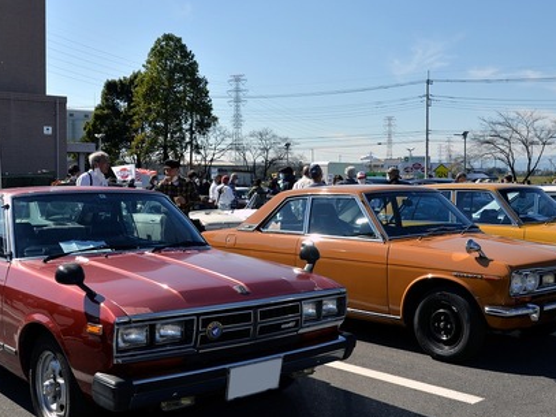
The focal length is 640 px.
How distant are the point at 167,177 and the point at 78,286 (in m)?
6.00

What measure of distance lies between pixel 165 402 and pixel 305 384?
1.88 meters

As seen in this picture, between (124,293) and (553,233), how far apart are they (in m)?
5.67

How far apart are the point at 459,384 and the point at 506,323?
2.20 feet

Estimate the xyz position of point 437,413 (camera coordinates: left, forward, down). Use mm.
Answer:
(-1111, 4437, 1424)

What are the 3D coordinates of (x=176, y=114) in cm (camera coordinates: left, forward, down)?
(733, 4720, -686)

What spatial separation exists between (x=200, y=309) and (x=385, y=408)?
1.78m

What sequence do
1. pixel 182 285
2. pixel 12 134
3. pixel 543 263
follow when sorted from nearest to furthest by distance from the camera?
pixel 182 285 → pixel 543 263 → pixel 12 134

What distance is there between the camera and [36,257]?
443cm

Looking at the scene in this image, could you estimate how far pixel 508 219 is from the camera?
26.1 ft

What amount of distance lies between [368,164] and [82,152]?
34.3 m

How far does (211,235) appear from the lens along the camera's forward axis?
7684 millimetres

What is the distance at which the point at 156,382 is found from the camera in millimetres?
3413

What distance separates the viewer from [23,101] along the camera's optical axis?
44.4 meters

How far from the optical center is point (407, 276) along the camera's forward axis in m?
5.81

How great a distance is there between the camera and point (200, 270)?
413 centimetres

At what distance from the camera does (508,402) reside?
15.2ft

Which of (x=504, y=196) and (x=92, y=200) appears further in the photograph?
(x=504, y=196)

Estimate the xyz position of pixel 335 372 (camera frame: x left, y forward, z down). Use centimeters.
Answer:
(-49, 544, 139)

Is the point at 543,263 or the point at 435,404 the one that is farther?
the point at 543,263

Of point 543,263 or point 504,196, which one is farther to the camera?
point 504,196

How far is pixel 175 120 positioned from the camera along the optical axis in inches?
1862

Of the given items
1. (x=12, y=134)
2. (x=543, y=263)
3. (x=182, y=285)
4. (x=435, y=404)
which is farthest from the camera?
(x=12, y=134)
